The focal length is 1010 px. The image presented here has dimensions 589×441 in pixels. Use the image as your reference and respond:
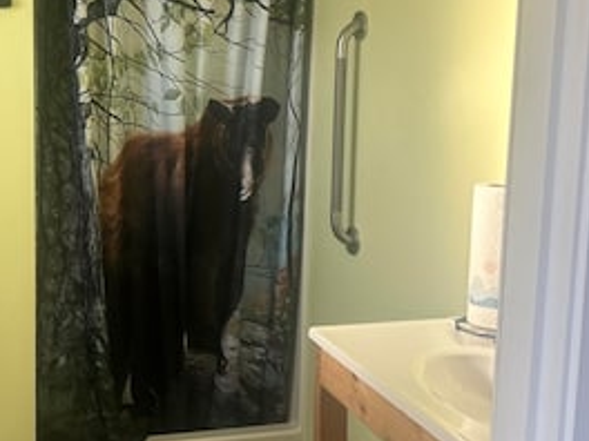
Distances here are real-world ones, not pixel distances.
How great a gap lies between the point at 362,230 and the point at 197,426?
0.89 m

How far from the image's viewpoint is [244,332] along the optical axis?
320 cm

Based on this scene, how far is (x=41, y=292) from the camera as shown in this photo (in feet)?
9.68

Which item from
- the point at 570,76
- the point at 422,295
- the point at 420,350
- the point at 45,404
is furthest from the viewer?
the point at 45,404

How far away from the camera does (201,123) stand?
3021mm

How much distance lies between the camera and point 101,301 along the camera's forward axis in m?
3.00

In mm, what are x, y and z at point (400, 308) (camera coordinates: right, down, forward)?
(263, 221, 2640)

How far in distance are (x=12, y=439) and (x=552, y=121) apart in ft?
7.49

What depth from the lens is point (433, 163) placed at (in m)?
2.45

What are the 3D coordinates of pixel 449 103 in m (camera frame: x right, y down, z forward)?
(0.35, -0.27, 2.38)

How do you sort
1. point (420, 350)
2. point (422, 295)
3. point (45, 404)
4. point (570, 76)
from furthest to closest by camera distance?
point (45, 404)
point (422, 295)
point (420, 350)
point (570, 76)

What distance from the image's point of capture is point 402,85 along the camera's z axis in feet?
8.44

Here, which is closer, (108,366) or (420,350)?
(420,350)

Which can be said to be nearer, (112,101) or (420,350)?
(420,350)

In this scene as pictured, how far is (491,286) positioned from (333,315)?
99 centimetres

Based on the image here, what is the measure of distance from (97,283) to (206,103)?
0.63m

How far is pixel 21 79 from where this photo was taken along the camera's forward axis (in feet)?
8.86

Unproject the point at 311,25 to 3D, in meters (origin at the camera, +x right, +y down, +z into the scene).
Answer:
(0.05, -0.59, 3.07)

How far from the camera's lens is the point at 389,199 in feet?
8.77

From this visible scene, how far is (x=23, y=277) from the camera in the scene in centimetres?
284

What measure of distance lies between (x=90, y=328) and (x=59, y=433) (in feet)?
1.10

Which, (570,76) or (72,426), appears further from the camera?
(72,426)

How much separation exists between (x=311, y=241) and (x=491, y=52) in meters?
1.11
